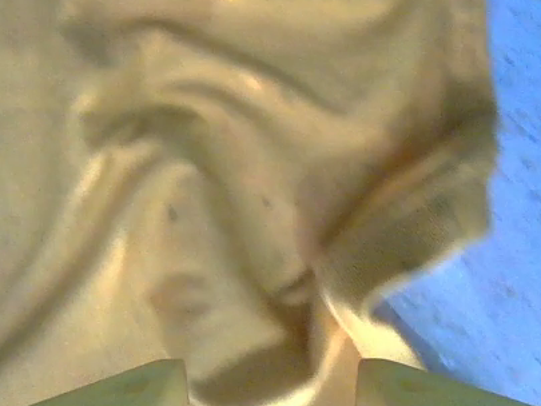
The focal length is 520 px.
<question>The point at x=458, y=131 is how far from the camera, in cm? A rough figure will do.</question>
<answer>19cm</answer>
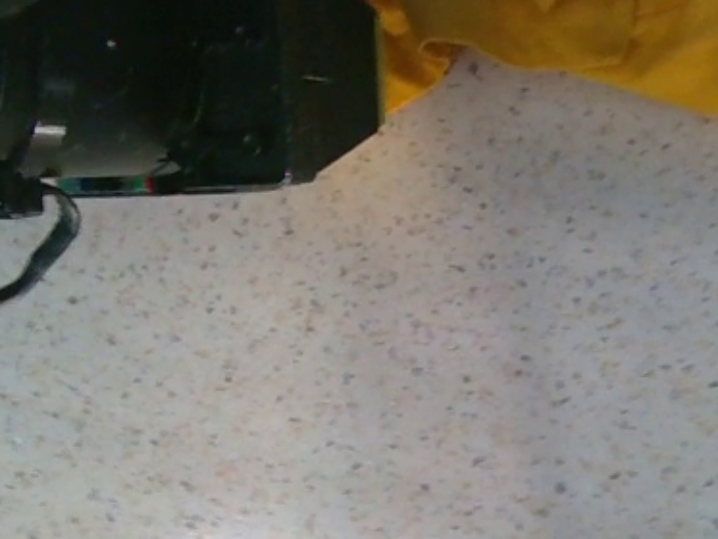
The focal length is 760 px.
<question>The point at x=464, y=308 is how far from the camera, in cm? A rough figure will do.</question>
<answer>25cm</answer>
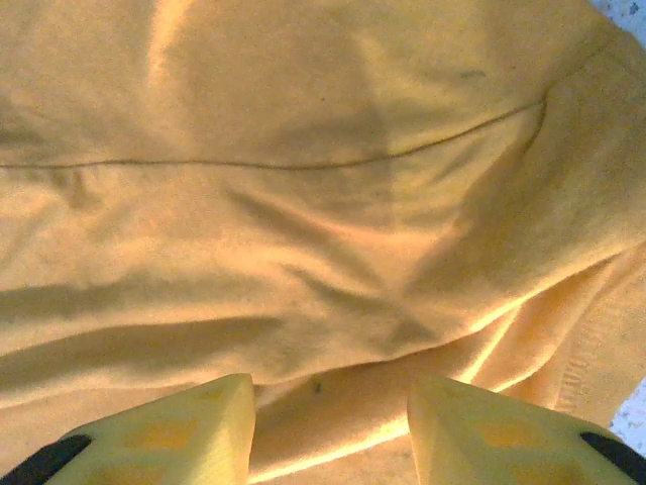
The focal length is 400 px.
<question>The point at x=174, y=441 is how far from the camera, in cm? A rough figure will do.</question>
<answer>7cm</answer>
